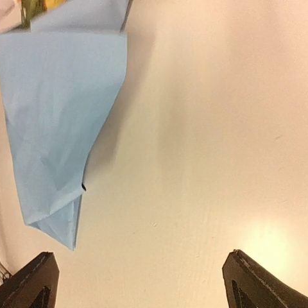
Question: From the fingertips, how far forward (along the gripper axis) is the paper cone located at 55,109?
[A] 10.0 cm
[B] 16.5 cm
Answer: [B] 16.5 cm

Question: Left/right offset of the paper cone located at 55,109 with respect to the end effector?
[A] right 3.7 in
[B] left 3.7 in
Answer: [B] left 3.7 in

